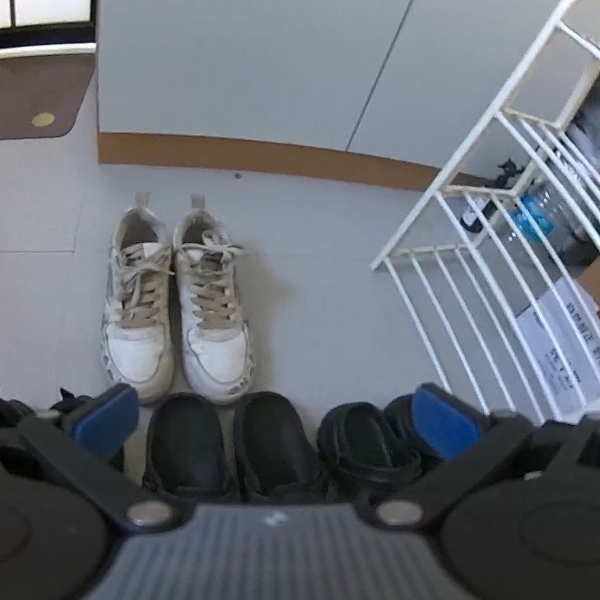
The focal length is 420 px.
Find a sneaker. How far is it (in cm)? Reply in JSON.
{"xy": [216, 331], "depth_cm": 56.5}
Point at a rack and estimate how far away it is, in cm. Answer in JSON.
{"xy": [465, 287], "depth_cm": 81.6}
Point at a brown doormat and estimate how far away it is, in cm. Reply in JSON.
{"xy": [14, 97], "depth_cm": 84.7}
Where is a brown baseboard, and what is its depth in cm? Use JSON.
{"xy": [149, 149], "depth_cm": 76.9}
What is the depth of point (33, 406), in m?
0.494
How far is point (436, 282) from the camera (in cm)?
80.2
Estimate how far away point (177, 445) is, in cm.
49.6
